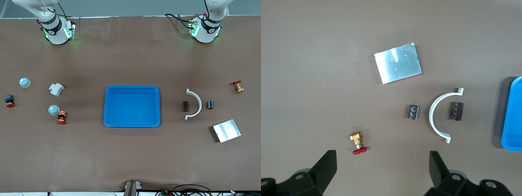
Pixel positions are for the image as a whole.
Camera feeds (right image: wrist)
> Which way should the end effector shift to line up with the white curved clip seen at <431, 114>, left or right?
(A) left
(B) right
(B)
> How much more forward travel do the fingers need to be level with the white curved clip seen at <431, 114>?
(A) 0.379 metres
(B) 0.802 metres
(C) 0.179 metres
(A)
